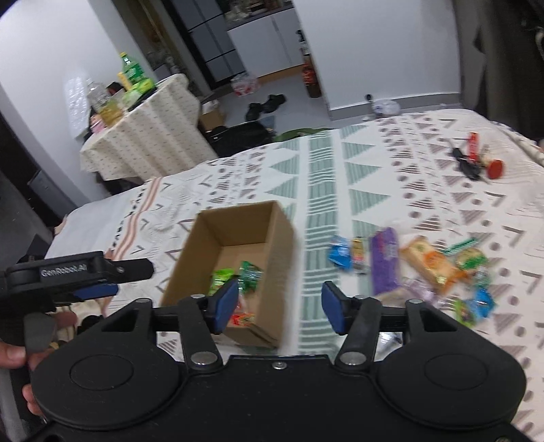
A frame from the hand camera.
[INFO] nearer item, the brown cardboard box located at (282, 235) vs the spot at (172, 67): brown cardboard box located at (282, 235)
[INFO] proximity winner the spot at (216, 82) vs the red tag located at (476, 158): red tag located at (476, 158)
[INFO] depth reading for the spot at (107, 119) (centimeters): 77.1
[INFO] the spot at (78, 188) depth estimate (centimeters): 138.7
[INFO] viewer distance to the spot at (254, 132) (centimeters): 127.1
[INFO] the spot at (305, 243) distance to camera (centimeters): 44.4
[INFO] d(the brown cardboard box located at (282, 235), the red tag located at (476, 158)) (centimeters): 42.4
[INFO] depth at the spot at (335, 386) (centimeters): 4.7
